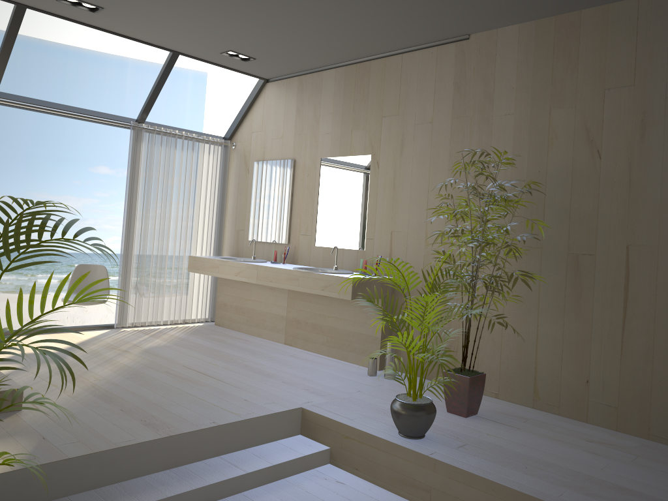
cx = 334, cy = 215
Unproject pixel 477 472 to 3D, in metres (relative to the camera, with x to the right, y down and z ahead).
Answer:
(0.69, 1.24, 2.80)

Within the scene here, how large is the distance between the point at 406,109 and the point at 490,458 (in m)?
2.93

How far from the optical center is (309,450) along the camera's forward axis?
3390 mm

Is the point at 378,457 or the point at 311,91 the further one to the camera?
the point at 311,91

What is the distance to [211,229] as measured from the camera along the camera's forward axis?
650 cm

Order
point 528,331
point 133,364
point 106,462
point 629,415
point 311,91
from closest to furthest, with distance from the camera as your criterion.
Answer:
point 106,462
point 629,415
point 528,331
point 133,364
point 311,91

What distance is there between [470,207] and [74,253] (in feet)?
44.9

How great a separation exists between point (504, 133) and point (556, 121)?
1.29 feet

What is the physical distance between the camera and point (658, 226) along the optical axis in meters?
3.52

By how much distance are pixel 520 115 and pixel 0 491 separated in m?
3.80

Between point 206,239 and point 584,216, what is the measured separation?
4070mm

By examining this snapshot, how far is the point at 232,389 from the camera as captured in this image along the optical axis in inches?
156

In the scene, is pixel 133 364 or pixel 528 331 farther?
pixel 133 364

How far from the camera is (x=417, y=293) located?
15.6 feet

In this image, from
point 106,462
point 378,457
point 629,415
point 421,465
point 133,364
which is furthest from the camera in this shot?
point 133,364

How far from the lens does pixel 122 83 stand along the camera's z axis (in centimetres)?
1561

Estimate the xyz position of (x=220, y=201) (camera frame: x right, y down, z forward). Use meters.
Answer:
(-1.30, -0.17, 6.62)

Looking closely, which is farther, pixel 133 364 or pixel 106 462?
pixel 133 364

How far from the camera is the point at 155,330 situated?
5.92 meters

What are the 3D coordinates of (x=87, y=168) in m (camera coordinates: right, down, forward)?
(-6.48, -1.24, 15.19)

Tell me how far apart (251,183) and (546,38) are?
3471mm

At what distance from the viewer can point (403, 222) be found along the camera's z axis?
489 centimetres

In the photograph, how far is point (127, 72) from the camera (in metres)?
15.7
